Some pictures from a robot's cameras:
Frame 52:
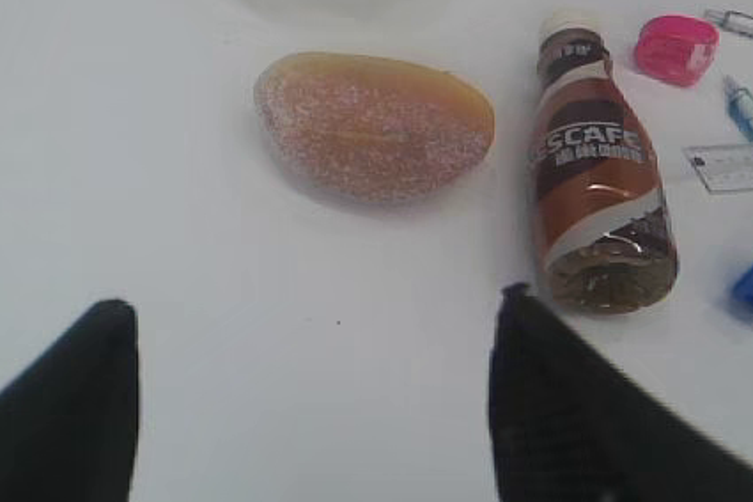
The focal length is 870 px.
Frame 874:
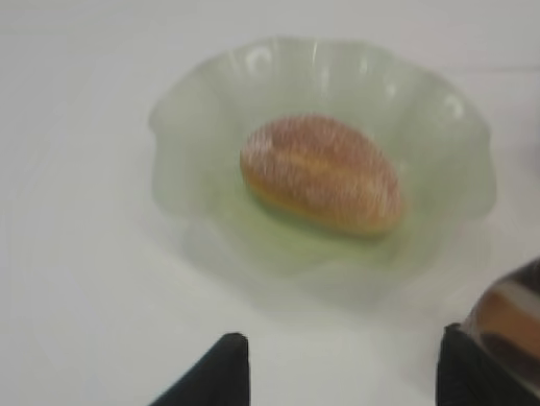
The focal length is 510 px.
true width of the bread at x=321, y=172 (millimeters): 64
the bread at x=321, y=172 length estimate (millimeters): 104
